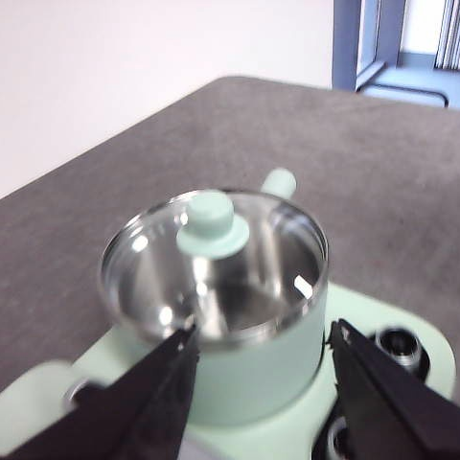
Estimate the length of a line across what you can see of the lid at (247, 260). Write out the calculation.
Actual size ≈ 15.1 cm
Edges: (104, 297), (325, 240)
Size in the image = √((325 − 104)² + (297 − 240)²) = 228 px
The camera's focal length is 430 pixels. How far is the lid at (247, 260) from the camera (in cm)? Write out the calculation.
Distance from the camera = focal length × actual size / size in the image = 430 × 15.1 / 228 = 28.5 cm
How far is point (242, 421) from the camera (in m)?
0.290
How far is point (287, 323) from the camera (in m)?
0.252
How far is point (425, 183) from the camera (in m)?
0.627
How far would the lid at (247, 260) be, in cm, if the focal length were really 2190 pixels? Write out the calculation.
Distance from the camera = focal length × actual size / size in the image = 2190 × 15.1 / 228 = 145.0 cm
